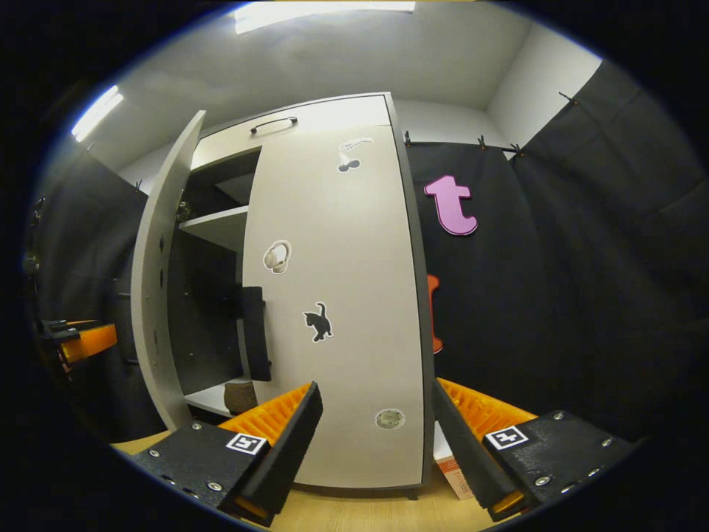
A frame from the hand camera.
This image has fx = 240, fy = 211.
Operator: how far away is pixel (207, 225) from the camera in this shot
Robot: 48.4 centimeters.
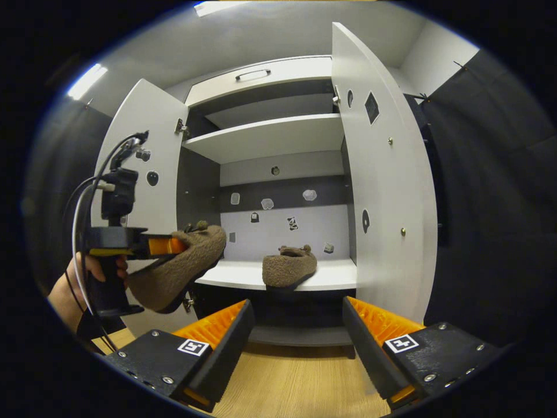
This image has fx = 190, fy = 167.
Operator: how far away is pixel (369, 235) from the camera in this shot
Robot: 24.8 centimeters.
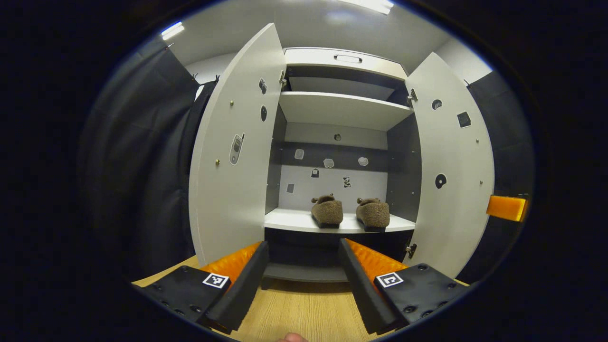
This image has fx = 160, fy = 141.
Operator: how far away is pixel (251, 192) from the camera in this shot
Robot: 32.0 centimeters.
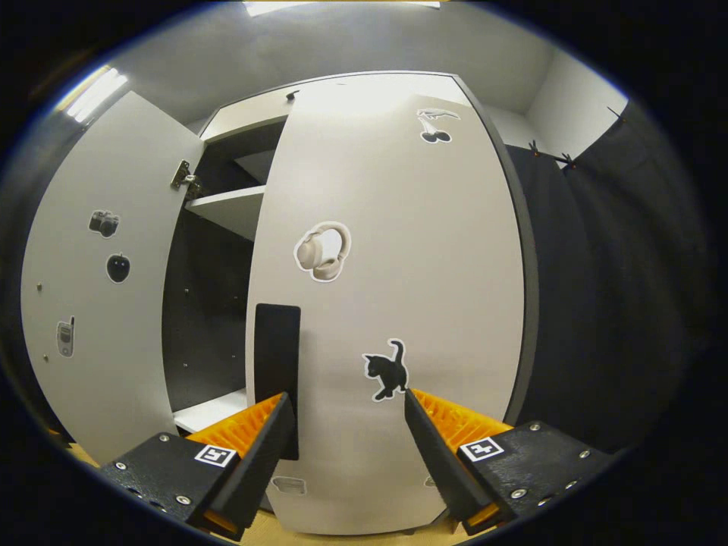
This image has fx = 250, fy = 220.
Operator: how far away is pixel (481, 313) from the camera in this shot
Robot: 19.3 centimeters.
